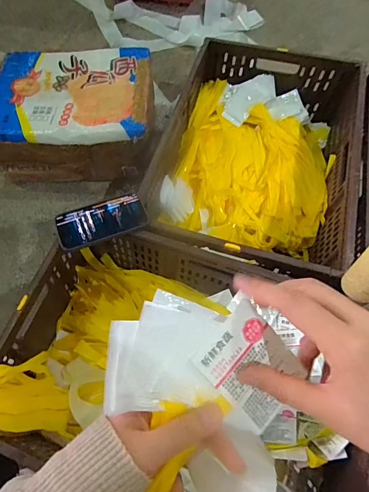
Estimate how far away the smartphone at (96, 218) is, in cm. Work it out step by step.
Edges: (57, 235), (144, 209)
Physical size across the view ≈ 16.6 cm
Size in the image = √((144 - 57)² + (235 - 209)²) = 91 px
Focal length ≈ 350 px
Depth = focal length · physical size / size in the image = 350 · 16.6 / 91 = 63.8 cm
